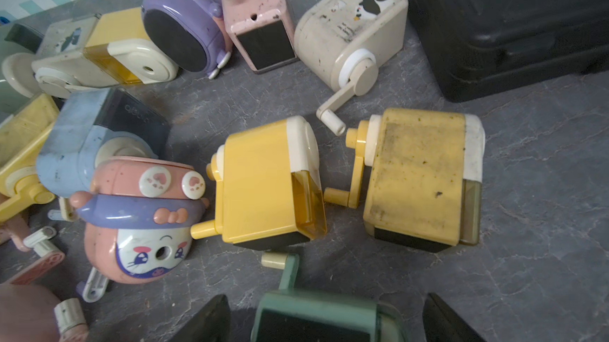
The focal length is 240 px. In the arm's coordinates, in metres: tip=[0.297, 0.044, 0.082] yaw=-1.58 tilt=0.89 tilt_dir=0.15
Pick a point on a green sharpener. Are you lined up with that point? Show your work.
Green sharpener: at (324, 340)
Where the gripper would land if lowered straight down: (329, 316)
Offset right in the image ~ -0.001 m
Offset up in the image ~ -0.007 m
Image right, in the arm's axes = (cos(yaw), sin(yaw)) = (cos(-1.58), sin(-1.58)) = (-0.009, -1.000)
Image up, in the arm's axes = (-sin(yaw), cos(yaw)) = (1.000, -0.009)
Move = offset right * image right + offset up * image up = -0.001 * (-0.009, -1.000) + (-0.007) * (1.000, -0.009) = (-0.007, 0.001) m
New position = tip + move = (0.297, 0.044) + (-0.007, 0.001) = (0.290, 0.045) m
Length of the move = sqrt((-0.007)**2 + 0.001**2) = 0.007 m
Lined up (within 0.02 m)? 0.007 < 0.02, so yes
